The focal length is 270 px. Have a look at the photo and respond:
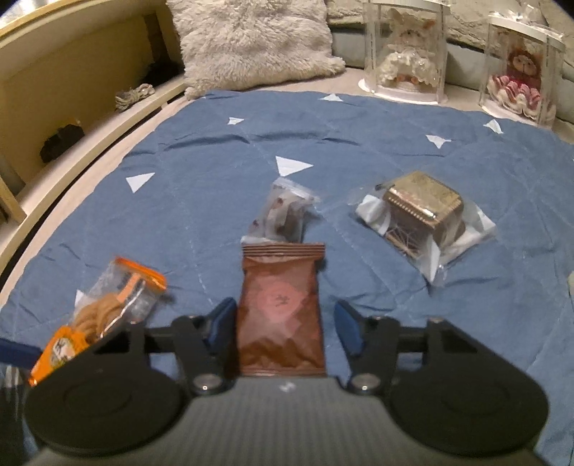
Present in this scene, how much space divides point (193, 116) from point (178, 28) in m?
0.261

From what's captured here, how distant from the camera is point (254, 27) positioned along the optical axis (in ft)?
1.257

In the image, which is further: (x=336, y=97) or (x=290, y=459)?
(x=336, y=97)

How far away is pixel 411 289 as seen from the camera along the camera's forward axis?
16.4 centimetres

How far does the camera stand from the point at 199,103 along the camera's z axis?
403 mm

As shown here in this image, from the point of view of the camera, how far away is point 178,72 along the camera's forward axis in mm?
636

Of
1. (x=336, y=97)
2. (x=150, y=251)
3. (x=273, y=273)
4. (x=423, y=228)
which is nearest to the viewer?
(x=273, y=273)

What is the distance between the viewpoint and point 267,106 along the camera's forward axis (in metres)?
0.360

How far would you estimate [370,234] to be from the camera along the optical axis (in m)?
0.198

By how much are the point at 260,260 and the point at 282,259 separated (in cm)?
1.3

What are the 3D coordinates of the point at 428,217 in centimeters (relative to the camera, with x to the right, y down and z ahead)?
(9.7, -1.8, 16.6)

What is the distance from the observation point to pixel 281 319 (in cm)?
12.2

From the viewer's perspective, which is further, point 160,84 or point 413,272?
point 160,84

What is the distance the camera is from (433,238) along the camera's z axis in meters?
0.162

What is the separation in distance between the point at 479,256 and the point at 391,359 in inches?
6.19

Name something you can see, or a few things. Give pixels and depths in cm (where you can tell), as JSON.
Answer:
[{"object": "brown foil sachet", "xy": [282, 323], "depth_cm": 12.1}, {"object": "clear wrapper", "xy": [423, 215]}, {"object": "shaggy cream pillow", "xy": [258, 43], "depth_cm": 40.4}]

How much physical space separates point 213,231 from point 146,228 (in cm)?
7.0

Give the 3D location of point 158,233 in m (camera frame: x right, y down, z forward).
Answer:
(-0.113, -0.010, 0.212)
